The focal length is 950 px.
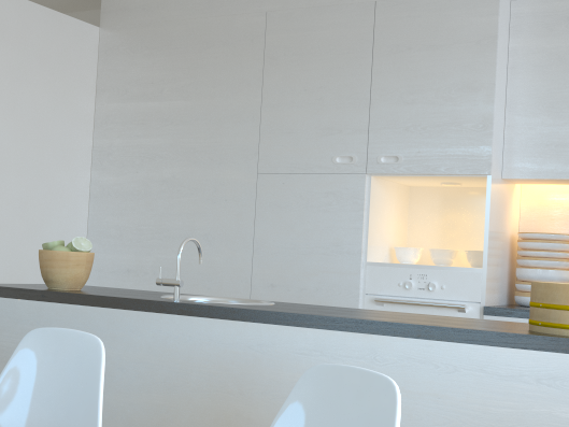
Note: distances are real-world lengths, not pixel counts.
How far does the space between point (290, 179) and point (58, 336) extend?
264 centimetres

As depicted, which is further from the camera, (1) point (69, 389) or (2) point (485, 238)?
(2) point (485, 238)

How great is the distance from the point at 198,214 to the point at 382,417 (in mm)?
3373

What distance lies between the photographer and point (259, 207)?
4963mm

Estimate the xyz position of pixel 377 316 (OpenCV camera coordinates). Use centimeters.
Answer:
(28, 32, 294)

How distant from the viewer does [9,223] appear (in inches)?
192

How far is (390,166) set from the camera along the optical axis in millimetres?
4662

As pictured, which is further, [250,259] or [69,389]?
[250,259]

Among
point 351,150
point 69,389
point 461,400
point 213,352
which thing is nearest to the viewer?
point 69,389

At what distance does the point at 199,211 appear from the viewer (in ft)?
16.8

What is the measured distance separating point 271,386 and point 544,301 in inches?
32.2

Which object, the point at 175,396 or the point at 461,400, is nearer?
the point at 461,400

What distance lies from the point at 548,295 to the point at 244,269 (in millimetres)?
2503

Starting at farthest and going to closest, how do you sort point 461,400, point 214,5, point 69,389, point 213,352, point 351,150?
point 214,5
point 351,150
point 213,352
point 461,400
point 69,389

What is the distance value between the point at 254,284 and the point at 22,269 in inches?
48.9

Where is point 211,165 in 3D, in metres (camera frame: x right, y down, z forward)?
(-0.39, -0.26, 5.11)

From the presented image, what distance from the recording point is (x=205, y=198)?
5.11 metres

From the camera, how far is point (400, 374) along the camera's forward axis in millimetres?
2688

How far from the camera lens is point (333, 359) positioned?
9.11 ft

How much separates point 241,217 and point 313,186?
1.44 feet

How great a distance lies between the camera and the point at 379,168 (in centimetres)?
469

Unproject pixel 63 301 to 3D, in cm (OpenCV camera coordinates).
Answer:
(-76, 31, 324)

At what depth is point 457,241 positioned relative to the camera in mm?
5087
